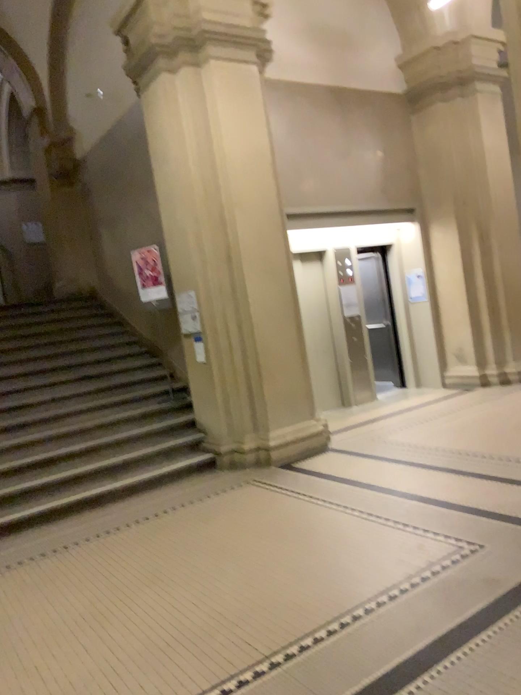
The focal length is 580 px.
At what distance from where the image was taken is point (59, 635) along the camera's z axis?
9.72 ft

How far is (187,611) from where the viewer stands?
9.85ft

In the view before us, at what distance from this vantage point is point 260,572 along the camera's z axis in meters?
3.30

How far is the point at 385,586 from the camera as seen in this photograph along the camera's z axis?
2932mm

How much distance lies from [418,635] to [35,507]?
11.2 feet

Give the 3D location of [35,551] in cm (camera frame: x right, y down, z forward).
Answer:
(-164, 155, 423)

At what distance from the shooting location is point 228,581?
326 cm

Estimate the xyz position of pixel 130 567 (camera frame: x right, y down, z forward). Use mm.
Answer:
(-824, 1453, 3680)

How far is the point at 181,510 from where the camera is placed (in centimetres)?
463

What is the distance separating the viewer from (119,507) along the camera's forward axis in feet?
16.1

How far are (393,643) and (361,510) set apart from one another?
5.33 feet

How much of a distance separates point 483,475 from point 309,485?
1.37m

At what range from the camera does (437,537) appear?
343cm

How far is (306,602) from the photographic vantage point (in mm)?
2893

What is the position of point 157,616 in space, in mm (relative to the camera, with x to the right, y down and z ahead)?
(-530, 1437, 2996)
